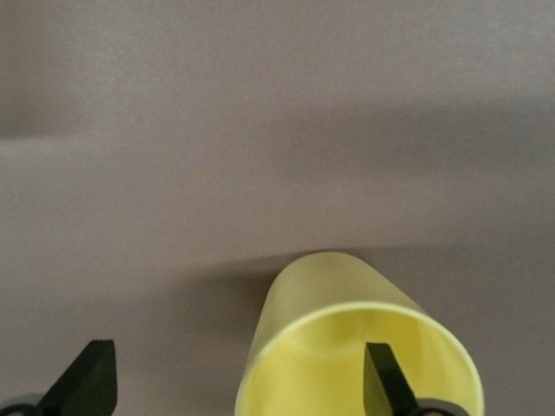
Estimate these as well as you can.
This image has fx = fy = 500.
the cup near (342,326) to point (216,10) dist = 15 cm
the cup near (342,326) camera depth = 23 cm
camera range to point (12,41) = 20 cm
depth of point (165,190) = 22 cm
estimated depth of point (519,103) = 21 cm
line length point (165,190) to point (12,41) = 9 cm
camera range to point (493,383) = 24 cm
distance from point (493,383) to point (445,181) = 10 cm
